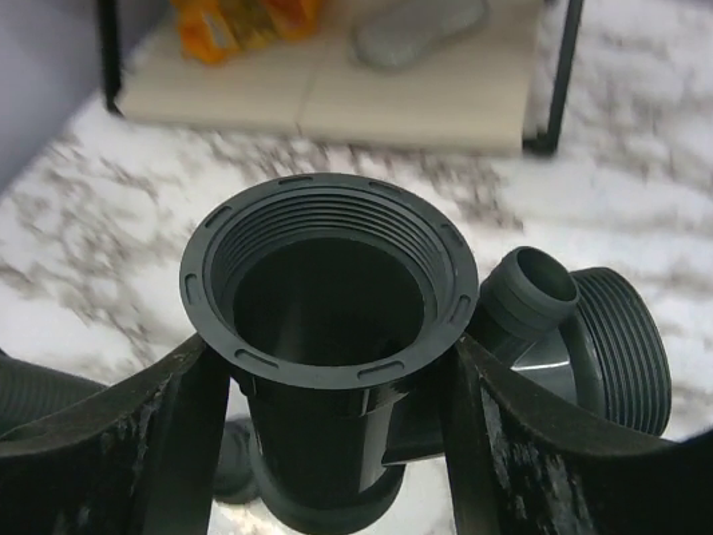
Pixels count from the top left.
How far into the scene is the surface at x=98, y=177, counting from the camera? 0.612 m
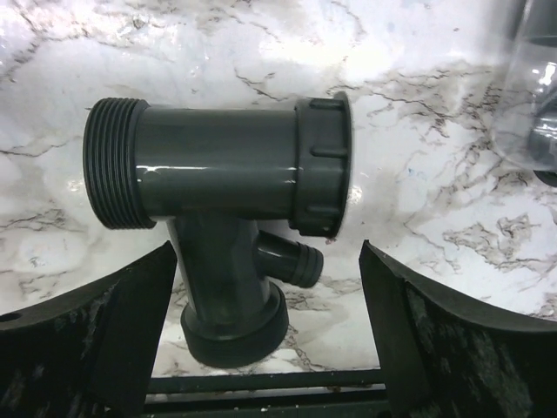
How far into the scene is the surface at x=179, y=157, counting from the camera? 0.130 m
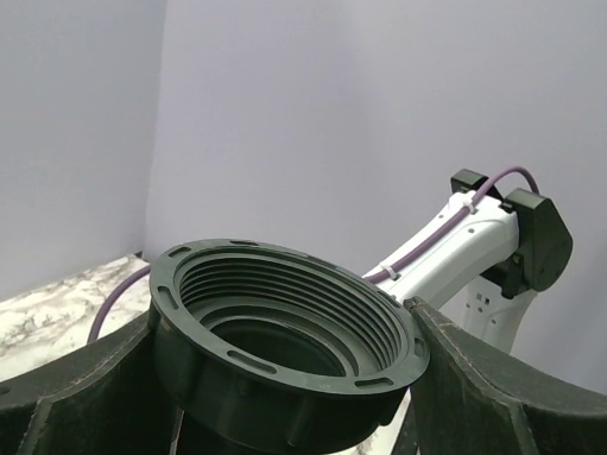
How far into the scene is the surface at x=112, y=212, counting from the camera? 1.020 m
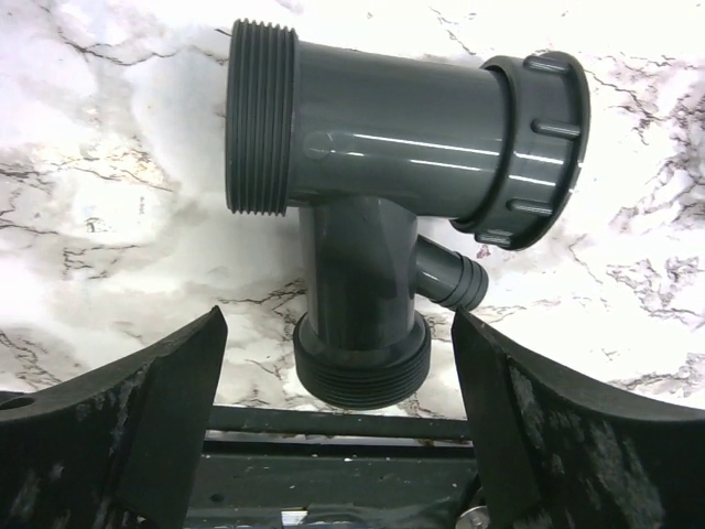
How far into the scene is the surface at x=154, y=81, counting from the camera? 0.150 m
